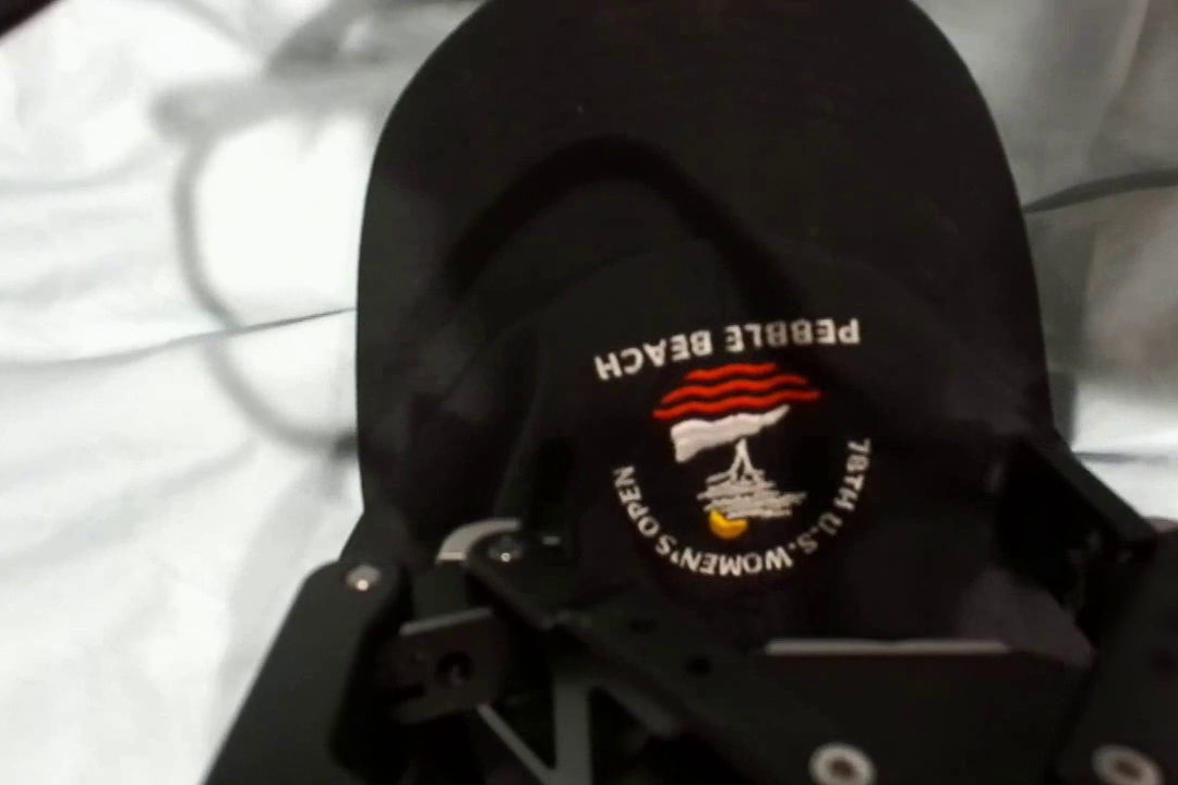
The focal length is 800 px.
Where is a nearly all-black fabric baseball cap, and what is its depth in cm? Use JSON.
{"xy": [705, 363], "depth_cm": 15.5}
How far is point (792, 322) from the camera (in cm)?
15.5
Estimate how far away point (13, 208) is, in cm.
20.6
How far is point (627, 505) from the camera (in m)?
0.16
